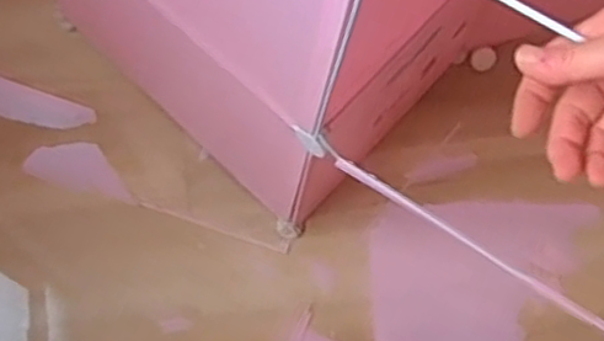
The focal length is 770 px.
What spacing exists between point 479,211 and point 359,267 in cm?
19.2

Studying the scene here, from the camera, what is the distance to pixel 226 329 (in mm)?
1050

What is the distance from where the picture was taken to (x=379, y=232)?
109.3 centimetres

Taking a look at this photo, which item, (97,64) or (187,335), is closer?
(187,335)

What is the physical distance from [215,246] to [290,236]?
0.107 metres

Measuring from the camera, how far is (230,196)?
1101 millimetres

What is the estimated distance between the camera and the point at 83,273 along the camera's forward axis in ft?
3.484

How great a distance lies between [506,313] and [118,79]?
653 mm

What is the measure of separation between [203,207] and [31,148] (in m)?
0.273

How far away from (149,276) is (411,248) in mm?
369

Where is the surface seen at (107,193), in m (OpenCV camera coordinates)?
(-0.282, 0.034, 1.100)

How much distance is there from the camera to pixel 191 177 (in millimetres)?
1107

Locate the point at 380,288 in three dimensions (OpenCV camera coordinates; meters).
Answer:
(0.108, 0.163, 1.076)

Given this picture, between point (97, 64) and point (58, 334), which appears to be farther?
point (97, 64)

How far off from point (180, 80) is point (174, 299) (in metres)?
0.314

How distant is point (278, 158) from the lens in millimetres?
1094

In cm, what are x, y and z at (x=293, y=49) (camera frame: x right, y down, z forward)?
(-0.8, -10.9, 70.2)

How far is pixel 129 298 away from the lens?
1055 millimetres

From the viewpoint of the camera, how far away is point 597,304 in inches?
43.41

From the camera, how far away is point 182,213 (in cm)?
109.1
